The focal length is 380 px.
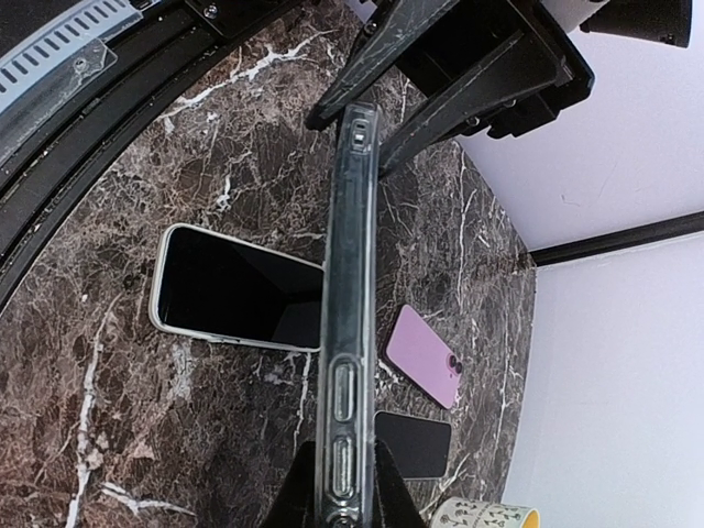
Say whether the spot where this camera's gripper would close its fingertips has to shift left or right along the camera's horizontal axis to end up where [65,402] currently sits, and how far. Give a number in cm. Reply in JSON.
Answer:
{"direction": "left", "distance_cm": 17.0}

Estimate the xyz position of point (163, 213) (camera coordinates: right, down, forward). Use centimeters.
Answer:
(-12.8, -3.7, 24.9)

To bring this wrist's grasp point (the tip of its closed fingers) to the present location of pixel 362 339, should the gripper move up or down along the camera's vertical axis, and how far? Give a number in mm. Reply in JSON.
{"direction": "up", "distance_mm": 38}

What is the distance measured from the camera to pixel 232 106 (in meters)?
0.304

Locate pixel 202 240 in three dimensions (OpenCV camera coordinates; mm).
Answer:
(-98, -17, 254)

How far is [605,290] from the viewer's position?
0.648 metres

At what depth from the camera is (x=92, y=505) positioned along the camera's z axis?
171 mm

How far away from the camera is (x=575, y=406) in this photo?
0.561 metres

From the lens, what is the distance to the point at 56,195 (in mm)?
195

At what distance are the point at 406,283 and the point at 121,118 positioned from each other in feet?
1.087

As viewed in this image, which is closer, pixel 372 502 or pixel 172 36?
pixel 372 502

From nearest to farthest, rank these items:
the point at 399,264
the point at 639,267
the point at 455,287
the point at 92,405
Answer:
the point at 92,405 < the point at 399,264 < the point at 455,287 < the point at 639,267

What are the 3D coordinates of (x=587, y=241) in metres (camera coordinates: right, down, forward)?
(0.553, -0.053, 0.722)

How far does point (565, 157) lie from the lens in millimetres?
596

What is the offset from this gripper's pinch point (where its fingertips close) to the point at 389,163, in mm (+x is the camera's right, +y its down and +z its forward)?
(14, -81, 12)

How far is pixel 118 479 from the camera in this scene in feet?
0.617

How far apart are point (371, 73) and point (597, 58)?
0.575 metres

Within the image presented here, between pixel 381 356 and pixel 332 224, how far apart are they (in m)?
0.313

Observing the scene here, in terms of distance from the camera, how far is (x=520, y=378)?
2.040 feet

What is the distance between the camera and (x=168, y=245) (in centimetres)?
23.5

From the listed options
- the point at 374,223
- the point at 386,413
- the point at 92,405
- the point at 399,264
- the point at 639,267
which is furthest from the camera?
the point at 639,267

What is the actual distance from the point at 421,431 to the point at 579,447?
0.370m

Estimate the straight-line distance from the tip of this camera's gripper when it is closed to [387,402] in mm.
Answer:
295

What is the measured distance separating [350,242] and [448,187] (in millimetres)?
500

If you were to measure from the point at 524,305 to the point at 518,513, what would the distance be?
1.418 feet

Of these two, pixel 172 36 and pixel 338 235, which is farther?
pixel 172 36
